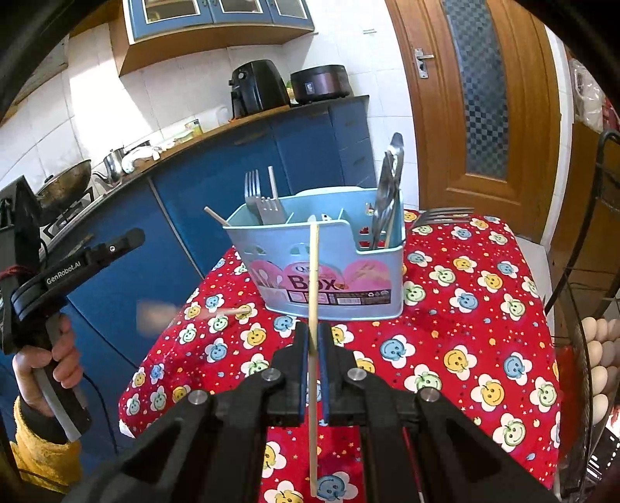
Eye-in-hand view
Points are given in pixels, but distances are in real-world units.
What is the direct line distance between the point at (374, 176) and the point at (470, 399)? ~151.2 cm
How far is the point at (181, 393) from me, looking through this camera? ~25.2 cm
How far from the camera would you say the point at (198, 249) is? ~68.3 cm
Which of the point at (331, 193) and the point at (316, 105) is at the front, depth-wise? the point at (331, 193)
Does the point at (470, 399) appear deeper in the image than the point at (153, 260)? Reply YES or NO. NO
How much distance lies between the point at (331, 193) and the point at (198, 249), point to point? ~57.2 cm
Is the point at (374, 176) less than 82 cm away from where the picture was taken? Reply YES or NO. NO
